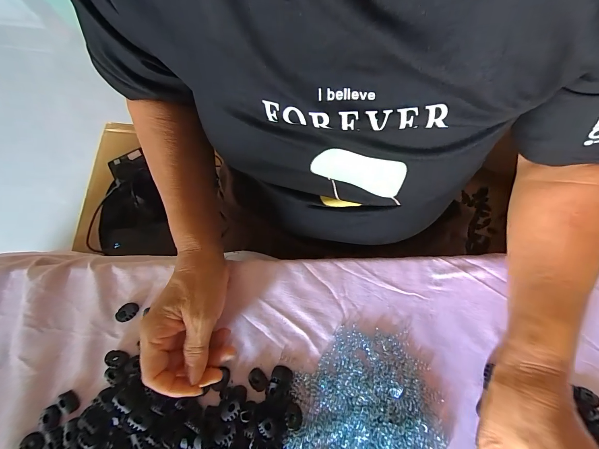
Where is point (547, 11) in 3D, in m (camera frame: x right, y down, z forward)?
(0.115, -0.099, 0.126)

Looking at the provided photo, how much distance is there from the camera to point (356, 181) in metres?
0.24

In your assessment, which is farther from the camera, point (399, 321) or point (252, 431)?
point (399, 321)

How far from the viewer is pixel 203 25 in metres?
0.17

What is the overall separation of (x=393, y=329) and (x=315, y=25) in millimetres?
289

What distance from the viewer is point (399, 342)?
0.977ft

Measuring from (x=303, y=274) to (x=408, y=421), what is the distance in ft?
0.59

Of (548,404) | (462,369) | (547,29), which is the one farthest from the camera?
(462,369)

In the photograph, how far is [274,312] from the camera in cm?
30.5

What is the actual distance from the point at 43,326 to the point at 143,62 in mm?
294

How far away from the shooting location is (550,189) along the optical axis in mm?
254

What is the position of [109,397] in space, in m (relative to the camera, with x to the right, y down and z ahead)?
(-0.188, 0.171, 0.267)

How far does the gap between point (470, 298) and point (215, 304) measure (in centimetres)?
28.2

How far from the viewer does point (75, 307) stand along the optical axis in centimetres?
29.9

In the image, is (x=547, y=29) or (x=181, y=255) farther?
(x=181, y=255)

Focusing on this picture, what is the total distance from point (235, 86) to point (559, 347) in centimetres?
32.7

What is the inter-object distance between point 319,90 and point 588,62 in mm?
141

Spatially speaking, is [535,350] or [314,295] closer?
[535,350]

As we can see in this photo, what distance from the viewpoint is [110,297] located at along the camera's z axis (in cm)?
30.6

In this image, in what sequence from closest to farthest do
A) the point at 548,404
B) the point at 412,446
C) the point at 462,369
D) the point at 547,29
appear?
the point at 547,29 → the point at 548,404 → the point at 412,446 → the point at 462,369

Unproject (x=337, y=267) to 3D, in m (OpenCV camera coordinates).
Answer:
(0.045, 0.051, 0.319)

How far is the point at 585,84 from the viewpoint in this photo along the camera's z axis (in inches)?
7.00

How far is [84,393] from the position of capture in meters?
0.29
